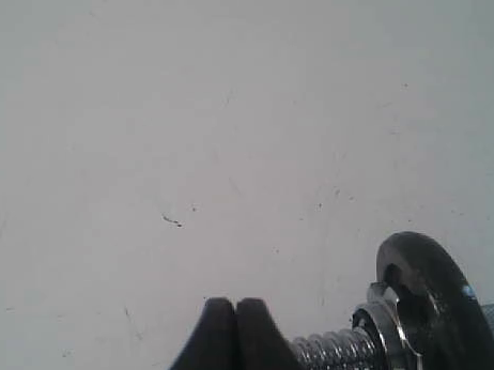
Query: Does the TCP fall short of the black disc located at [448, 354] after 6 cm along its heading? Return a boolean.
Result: False
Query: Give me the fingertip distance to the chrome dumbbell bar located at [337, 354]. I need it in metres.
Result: ~0.092 m
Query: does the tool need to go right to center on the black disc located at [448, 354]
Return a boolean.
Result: True
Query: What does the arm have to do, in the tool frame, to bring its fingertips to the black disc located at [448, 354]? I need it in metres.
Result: Right by 0.071 m, down by 0.037 m, forward by 0.043 m
